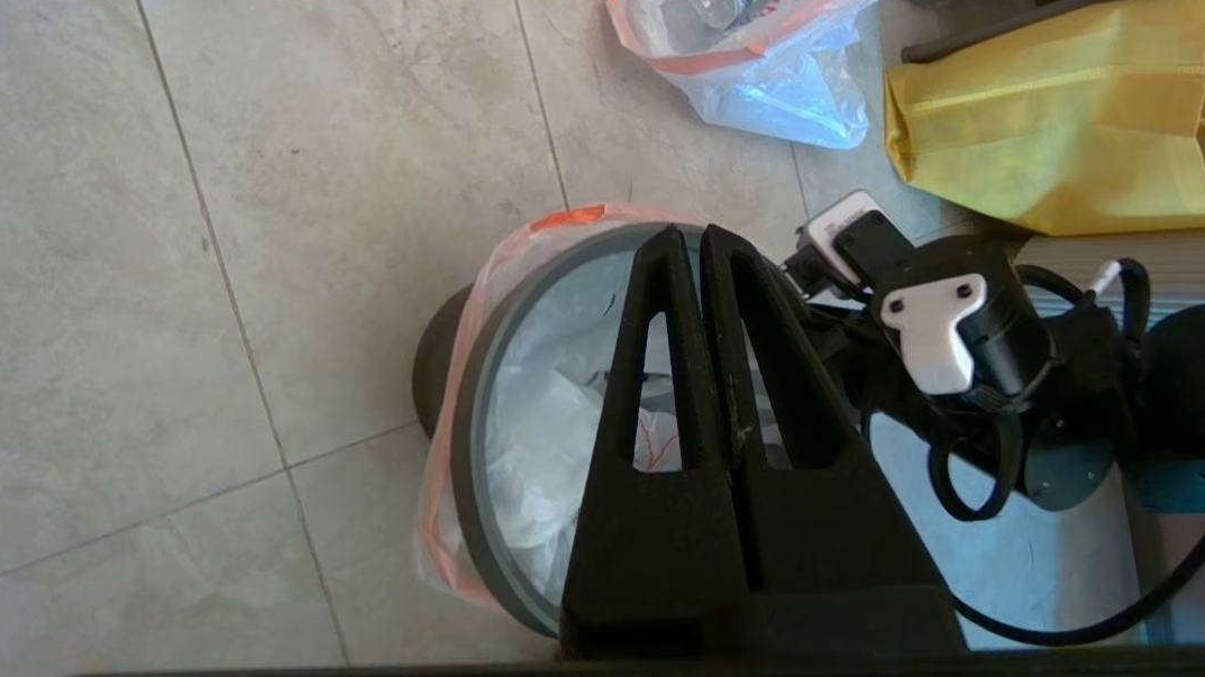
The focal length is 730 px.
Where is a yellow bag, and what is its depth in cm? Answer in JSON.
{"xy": [1099, 125], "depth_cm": 75.4}
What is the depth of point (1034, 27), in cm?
77.1
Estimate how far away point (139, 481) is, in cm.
55.7
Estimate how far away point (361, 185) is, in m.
0.637
